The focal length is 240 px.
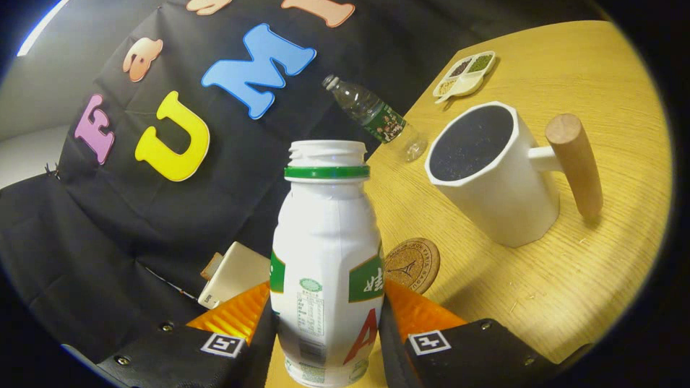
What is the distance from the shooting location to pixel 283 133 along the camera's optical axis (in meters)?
0.74

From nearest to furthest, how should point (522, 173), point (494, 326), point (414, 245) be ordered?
point (494, 326) → point (522, 173) → point (414, 245)

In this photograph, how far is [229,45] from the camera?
2.056ft

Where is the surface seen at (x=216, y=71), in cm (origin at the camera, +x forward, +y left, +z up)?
(64.3, 45.1, 49.5)

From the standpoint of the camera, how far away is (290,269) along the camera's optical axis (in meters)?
0.09

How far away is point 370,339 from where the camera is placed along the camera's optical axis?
0.350ft

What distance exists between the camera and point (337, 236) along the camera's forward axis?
0.09m

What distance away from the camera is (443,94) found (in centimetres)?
47.8

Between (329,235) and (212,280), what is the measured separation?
40.1 cm

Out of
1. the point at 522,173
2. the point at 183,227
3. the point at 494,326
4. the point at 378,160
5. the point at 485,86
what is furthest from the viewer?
the point at 183,227

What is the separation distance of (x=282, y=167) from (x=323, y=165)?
704 mm

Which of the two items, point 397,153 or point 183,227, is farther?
point 183,227

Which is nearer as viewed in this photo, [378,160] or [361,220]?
[361,220]

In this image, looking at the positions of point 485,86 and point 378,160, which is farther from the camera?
point 378,160

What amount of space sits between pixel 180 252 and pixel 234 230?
264 mm

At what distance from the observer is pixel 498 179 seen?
0.11 m

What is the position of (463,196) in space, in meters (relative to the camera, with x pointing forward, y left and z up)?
(0.127, -0.070, -0.002)

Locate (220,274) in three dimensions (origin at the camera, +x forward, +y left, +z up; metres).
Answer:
(0.374, 0.229, -0.176)

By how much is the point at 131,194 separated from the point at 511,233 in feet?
3.59

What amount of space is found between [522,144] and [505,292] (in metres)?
0.12

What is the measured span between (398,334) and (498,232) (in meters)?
0.12

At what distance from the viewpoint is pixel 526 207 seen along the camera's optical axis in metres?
0.12

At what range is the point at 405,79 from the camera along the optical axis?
29.72 inches
